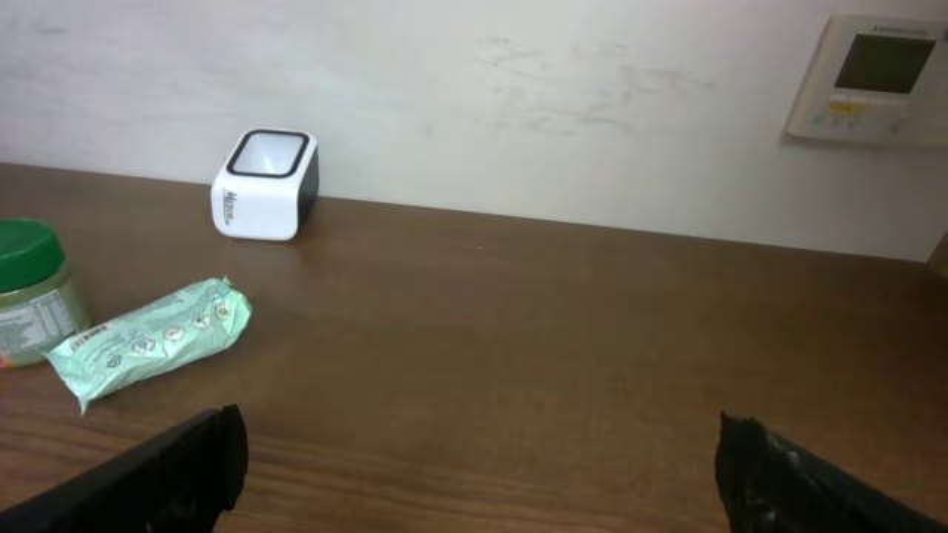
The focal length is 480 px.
Coming at the green-lidded jar from the side opposite the gripper: is that from the right or left in the image?
Answer:
left
If a detector's box for the green packet at pixel x=188, y=324 landed squarely on the green-lidded jar, is the box displaced to the right or left of where it belongs?
Answer:
left
Is there more horizontal room between the green packet at pixel x=188, y=324 and the left edge of the photo than between it and the right edge?
Answer:
no
